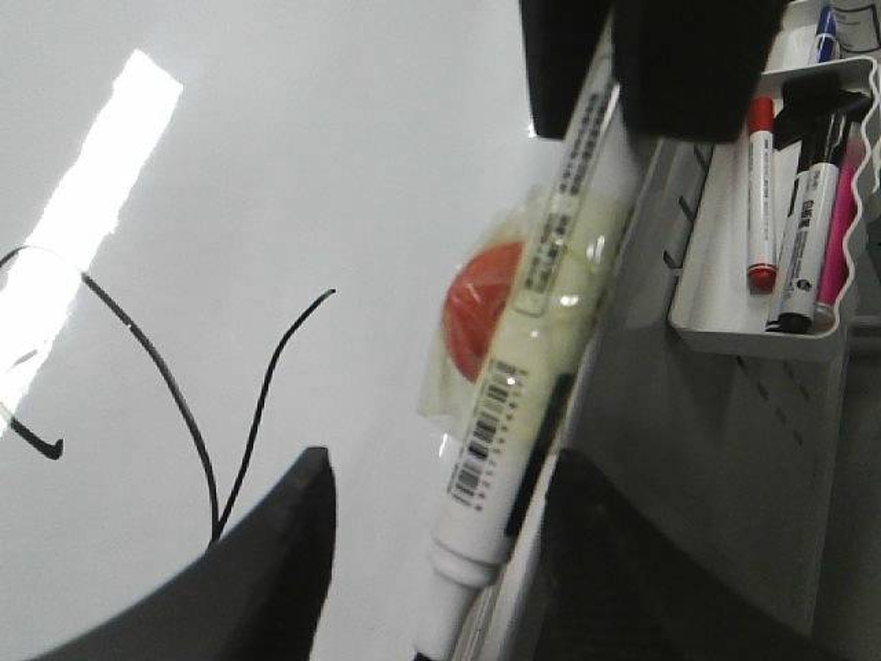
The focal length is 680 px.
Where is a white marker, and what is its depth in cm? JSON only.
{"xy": [548, 320], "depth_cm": 10.6}
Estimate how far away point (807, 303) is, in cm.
34.5
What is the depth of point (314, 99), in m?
0.254
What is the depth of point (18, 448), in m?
0.200
